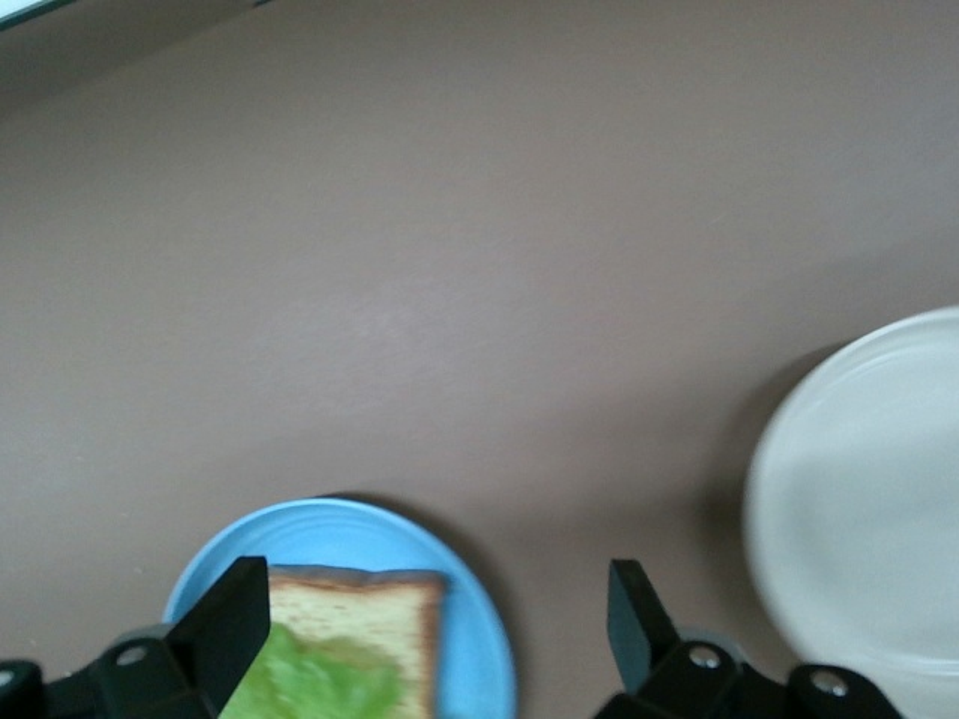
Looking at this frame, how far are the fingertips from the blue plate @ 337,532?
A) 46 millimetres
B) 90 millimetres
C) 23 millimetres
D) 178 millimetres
D
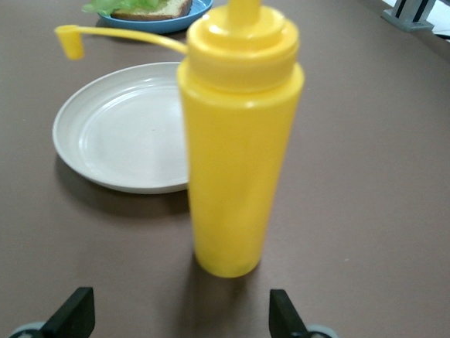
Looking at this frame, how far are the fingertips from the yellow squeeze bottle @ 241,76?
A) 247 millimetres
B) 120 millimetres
B
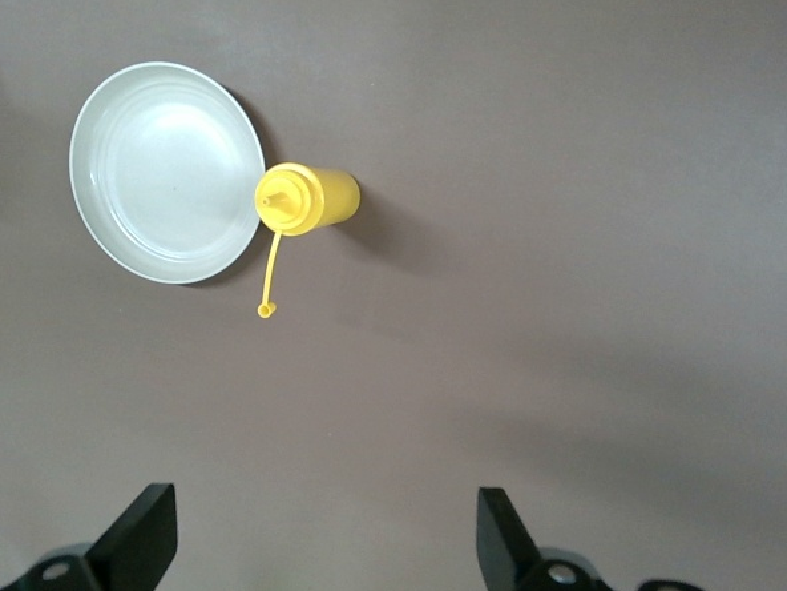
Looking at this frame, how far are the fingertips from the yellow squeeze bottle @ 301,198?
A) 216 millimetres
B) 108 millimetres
A
